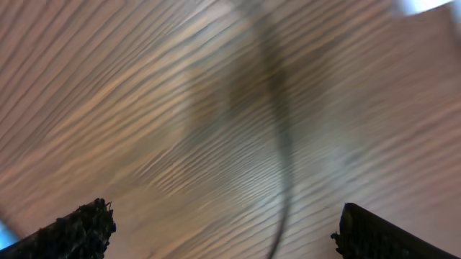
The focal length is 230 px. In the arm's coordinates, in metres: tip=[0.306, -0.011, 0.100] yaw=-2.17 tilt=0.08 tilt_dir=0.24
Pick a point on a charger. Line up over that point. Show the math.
Charger: at (287, 158)
Spot straight below the gripper: (237, 122)
Offset right in the picture ≈ 0.044 m
Offset up in the picture ≈ -0.033 m
Picture right, in the arm's axes = (cos(yaw), sin(yaw)) = (cos(-2.17), sin(-2.17)) = (-0.564, -0.826)
Picture up, in the arm's axes = (-sin(yaw), cos(yaw)) = (0.826, -0.564)
Move = offset right × picture right + offset up × picture up = 0.044 × (-0.564, -0.826) + (-0.033) × (0.826, -0.564) = (-0.052, -0.018) m
Target = tip + move = (0.306, -0.011) + (-0.052, -0.018) = (0.254, -0.029) m
Distance to move = √((-0.052)² + (-0.018)²) = 0.055 m
Already lined up (within 0.02 m)? 0.055 ≥ 0.02, so no
